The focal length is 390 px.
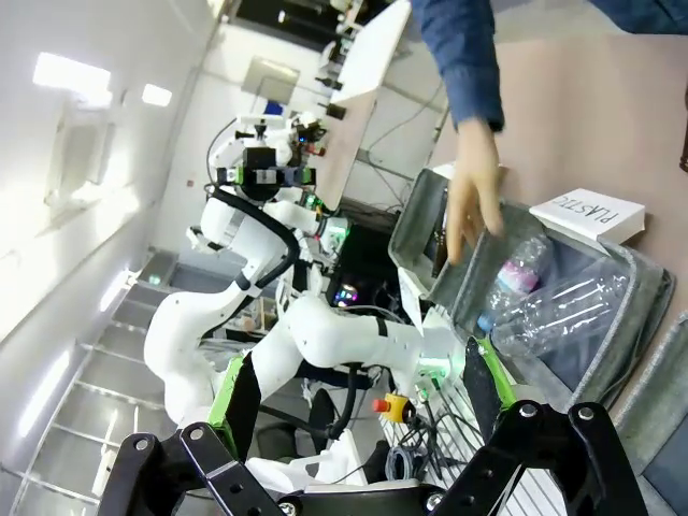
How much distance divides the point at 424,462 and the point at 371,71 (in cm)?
146.7

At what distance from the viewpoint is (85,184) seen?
276.9cm

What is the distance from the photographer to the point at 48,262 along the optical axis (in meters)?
2.396

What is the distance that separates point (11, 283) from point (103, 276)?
5.704 ft

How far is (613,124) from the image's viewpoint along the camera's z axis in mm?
383

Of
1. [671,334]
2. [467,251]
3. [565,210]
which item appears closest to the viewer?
[671,334]

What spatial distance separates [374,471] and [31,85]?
2625 mm

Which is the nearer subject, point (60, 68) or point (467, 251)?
point (467, 251)

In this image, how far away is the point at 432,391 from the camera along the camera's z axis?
84.8 centimetres

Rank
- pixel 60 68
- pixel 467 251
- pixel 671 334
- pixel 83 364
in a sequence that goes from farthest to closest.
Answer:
pixel 83 364 → pixel 60 68 → pixel 467 251 → pixel 671 334

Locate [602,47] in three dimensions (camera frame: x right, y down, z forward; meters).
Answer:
(0.370, -0.309, 0.389)

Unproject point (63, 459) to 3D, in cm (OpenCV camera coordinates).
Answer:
(-211.4, 147.3, 224.3)

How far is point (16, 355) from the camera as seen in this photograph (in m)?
2.089

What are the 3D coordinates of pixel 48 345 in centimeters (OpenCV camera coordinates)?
(-238.7, 63.1, 259.0)

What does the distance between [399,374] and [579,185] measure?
0.571 metres

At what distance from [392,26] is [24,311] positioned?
2.817 m

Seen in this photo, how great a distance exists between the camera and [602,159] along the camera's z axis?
401mm

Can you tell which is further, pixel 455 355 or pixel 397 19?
pixel 397 19

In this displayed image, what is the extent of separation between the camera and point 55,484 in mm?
2030

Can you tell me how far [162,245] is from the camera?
5.208 metres

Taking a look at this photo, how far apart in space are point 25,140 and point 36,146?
145mm

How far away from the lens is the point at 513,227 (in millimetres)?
488

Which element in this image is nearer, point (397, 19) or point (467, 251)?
point (467, 251)
